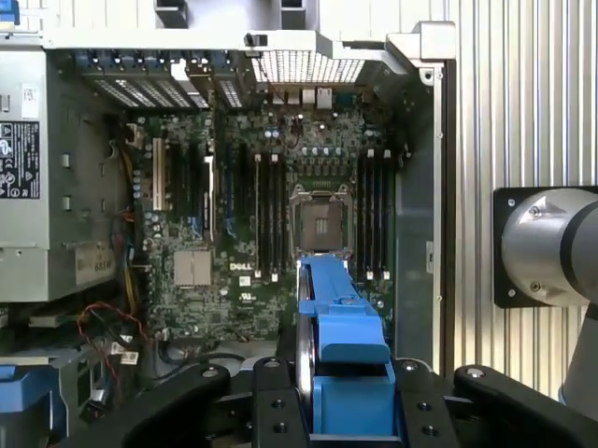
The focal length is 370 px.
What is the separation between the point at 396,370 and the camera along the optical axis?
10.0 cm

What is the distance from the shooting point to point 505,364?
0.490m

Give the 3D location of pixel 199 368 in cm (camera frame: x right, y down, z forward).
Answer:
(-2.8, 3.9, 10.0)

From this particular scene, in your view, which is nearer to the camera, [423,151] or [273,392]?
[273,392]

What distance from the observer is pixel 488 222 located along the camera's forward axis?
19.16 inches

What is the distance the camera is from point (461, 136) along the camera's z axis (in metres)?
0.482

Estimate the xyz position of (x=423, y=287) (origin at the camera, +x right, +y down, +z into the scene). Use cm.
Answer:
(12.0, 6.0, 35.7)

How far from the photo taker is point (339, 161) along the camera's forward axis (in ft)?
1.488

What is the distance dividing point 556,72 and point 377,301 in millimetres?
388

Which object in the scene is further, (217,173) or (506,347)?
(506,347)

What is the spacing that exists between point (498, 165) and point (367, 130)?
0.618ft

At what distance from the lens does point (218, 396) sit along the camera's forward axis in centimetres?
9.6

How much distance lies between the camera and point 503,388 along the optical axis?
0.304 ft

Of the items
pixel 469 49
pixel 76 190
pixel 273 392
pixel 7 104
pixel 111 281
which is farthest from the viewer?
pixel 469 49

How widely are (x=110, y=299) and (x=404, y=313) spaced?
34.7 cm

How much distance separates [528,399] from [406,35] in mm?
302

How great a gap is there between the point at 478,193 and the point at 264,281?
304 millimetres

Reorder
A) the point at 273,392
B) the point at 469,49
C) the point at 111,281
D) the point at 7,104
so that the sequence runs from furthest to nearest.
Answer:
the point at 469,49 → the point at 111,281 → the point at 7,104 → the point at 273,392

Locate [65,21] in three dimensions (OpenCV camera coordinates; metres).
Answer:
(-0.297, -0.260, 0.459)

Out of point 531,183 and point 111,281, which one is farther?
point 531,183

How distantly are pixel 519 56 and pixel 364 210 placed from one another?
0.296m

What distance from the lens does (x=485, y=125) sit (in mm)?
481

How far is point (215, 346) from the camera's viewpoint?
46.1 cm
